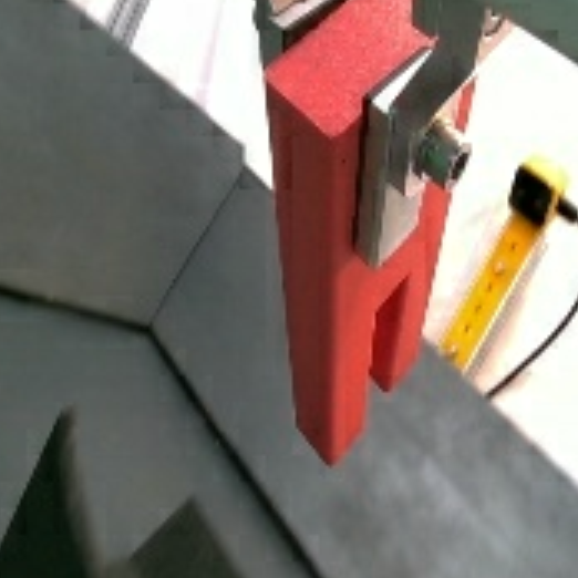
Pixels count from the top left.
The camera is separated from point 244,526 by 14.8 in.
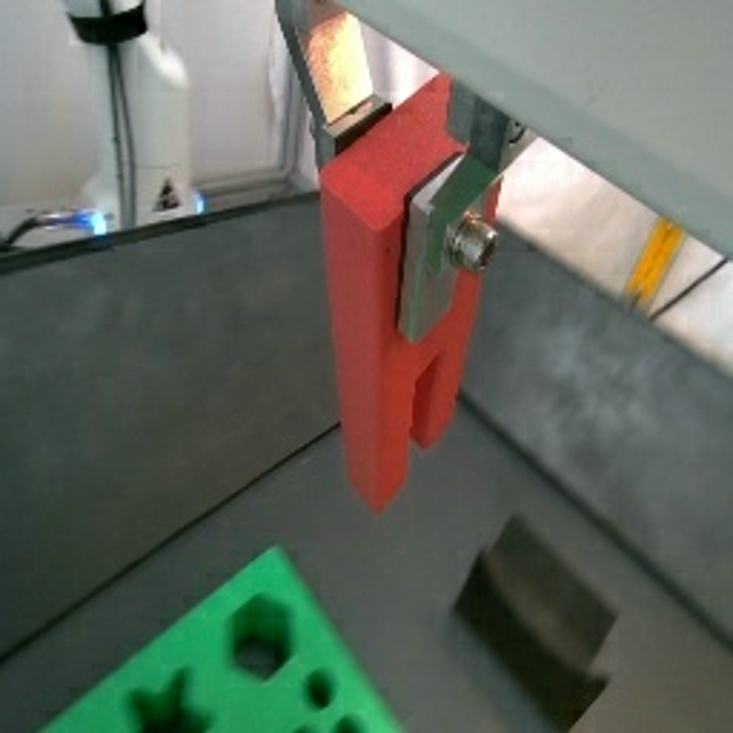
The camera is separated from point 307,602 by 14.1 in.
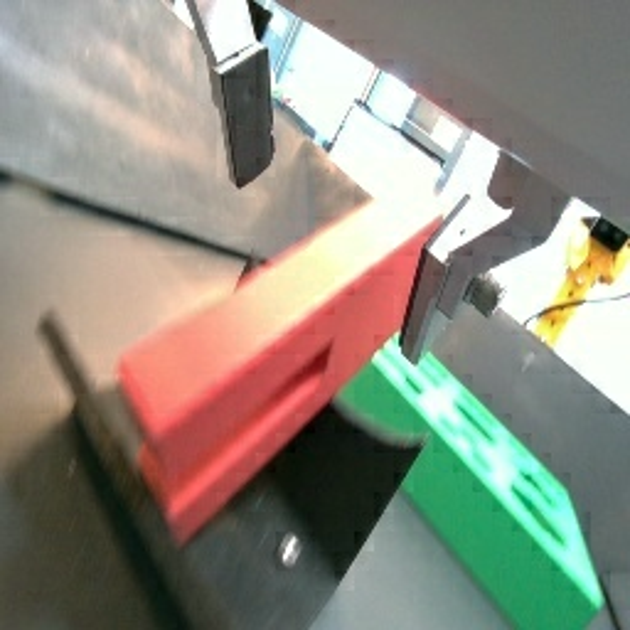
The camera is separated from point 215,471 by 5.5 in.
